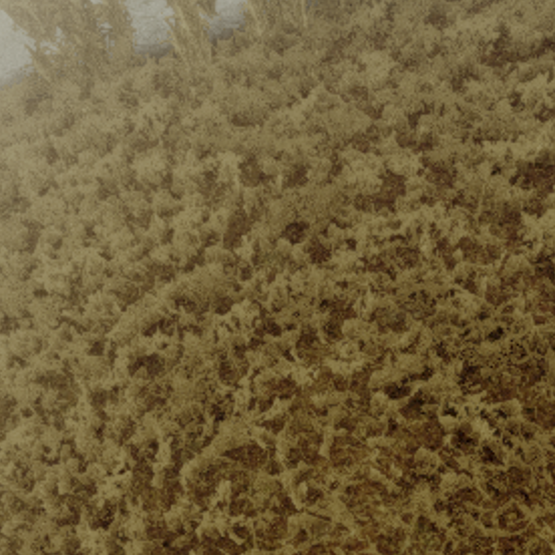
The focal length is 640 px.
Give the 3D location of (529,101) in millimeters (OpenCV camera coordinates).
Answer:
(2935, -2175, 8498)

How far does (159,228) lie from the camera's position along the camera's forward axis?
29.2ft

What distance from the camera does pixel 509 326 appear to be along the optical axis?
725 centimetres

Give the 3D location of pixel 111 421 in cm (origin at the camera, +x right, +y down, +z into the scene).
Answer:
(-206, 175, 782)

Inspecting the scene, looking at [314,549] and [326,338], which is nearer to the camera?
[314,549]

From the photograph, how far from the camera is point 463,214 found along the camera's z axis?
8.33m

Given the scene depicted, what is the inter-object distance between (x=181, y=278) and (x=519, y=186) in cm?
428

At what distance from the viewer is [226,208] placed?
8689 mm

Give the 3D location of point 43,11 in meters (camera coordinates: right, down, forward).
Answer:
(-4.31, -4.95, 10.94)

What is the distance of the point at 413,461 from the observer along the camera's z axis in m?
7.20

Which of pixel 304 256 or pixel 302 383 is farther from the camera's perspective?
pixel 304 256

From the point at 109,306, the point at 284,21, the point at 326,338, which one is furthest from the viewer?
the point at 284,21

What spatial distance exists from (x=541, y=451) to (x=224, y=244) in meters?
4.25

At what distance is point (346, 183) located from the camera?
8.90m

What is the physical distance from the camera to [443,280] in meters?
7.70

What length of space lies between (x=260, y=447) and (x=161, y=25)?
826cm

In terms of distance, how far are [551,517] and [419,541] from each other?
1180 millimetres

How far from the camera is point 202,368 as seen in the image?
7542mm

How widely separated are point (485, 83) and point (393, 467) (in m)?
5.37

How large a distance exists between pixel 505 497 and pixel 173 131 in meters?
6.39

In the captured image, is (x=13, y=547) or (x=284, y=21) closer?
(x=13, y=547)

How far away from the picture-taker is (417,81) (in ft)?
31.3

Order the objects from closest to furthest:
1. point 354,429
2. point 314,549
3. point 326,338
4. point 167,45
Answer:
point 314,549, point 354,429, point 326,338, point 167,45
